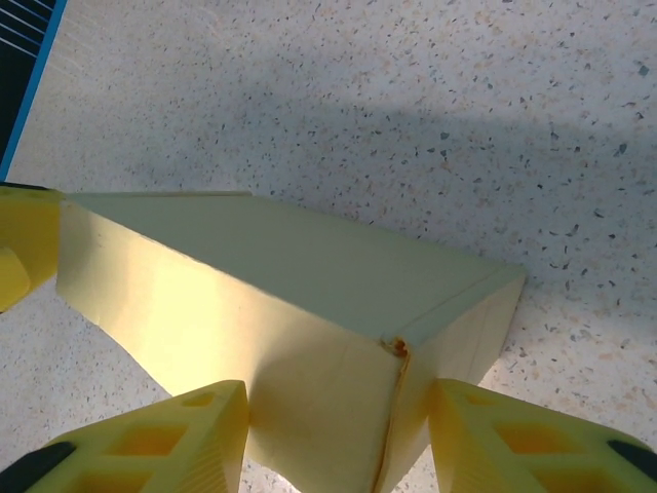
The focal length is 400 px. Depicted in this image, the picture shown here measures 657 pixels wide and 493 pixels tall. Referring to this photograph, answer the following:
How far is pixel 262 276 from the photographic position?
104mm

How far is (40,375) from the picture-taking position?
1.250 ft

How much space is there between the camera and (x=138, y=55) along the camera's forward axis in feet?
1.29

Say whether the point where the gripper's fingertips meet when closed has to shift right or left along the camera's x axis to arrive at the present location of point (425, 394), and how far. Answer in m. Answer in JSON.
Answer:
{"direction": "right", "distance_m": 0.020}

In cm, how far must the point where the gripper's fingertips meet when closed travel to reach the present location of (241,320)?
3.0

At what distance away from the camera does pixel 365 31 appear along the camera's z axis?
235mm

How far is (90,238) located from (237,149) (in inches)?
6.00

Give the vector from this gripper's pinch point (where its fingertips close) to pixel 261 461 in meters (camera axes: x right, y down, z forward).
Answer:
(-0.018, 0.017, 0.004)

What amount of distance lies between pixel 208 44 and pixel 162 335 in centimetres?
28.7

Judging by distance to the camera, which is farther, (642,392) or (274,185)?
(274,185)

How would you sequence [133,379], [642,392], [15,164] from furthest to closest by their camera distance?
[15,164]
[133,379]
[642,392]

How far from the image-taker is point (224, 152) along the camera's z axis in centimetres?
28.7

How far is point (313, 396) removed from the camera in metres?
0.09

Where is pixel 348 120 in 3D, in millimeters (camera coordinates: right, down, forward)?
(11, -74, 229)

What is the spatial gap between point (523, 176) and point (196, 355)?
14.6 centimetres

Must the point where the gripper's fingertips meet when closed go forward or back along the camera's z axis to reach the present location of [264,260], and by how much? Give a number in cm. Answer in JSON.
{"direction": "forward", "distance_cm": 2.4}

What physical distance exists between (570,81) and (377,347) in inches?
6.16

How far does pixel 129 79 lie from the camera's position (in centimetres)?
39.4

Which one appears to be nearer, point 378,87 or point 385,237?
point 385,237

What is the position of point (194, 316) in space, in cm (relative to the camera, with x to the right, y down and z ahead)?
(-3.7, 1.8, 11.1)

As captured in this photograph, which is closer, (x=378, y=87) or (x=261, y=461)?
(x=261, y=461)

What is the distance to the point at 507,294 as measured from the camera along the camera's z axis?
5.45 inches

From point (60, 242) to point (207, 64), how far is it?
21.9 cm

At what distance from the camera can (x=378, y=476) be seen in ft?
0.26

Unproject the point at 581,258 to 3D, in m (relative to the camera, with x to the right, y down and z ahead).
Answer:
(0.096, 0.003, 0.153)

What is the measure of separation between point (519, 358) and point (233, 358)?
0.12 metres

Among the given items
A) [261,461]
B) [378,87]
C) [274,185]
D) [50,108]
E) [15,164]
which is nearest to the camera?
[261,461]
